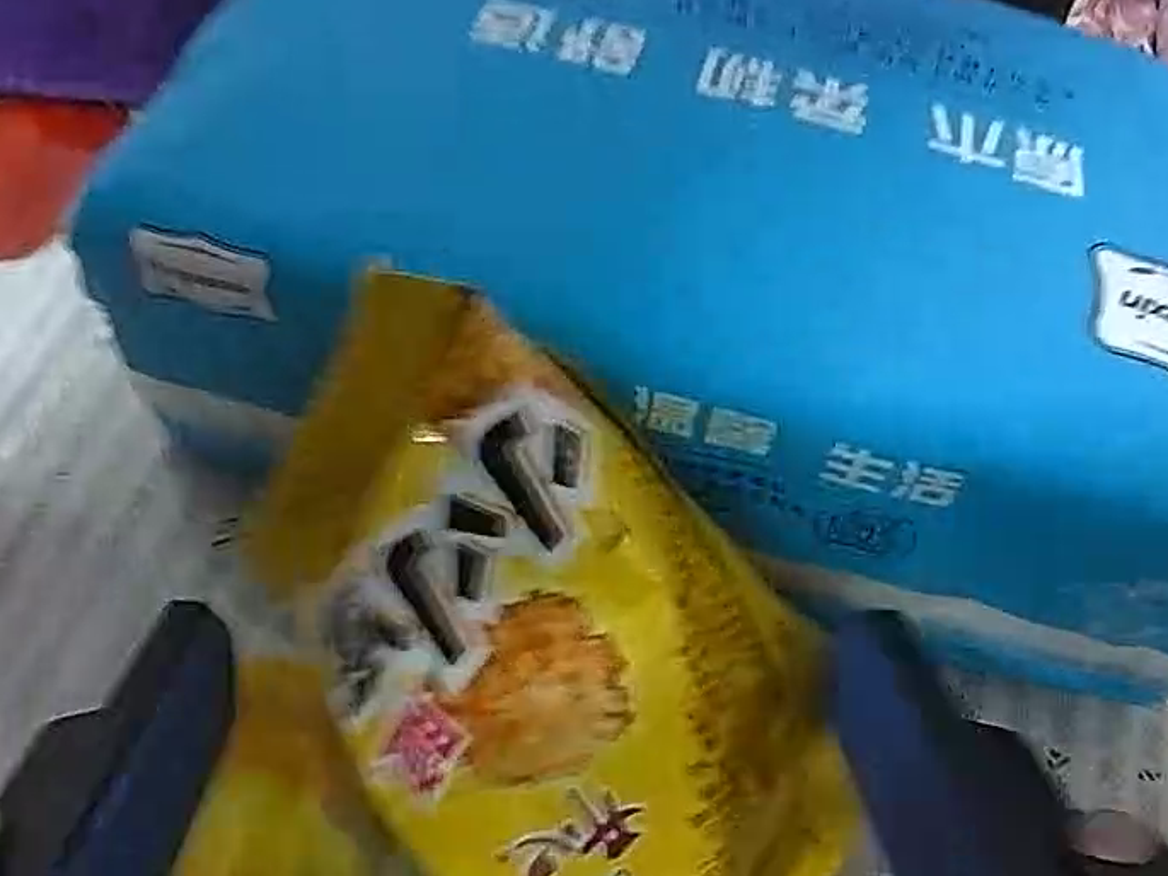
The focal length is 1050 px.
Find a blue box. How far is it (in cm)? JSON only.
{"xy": [952, 295], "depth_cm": 10.4}
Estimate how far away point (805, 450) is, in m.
0.10
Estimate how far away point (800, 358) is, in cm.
10.1
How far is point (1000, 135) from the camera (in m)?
0.12
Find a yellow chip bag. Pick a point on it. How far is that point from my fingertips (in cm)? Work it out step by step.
Where the fingertips would meet: pixel (542, 643), depth ≈ 12.9 cm
Yellow chip bag: pixel (573, 703), depth ≈ 9.3 cm
Ahead = object depth - fingertip depth = 9.3 - 12.9 = -3.6 cm
Right of the fingertips ≈ 0.3 cm
Down from the fingertips ≈ -0.5 cm
Total distance = sqrt(ahead^2 + right^2 + down^2) = sqrt((-3.6)^2 + 0.3^2 + (-0.5)^2) = 3.6 cm
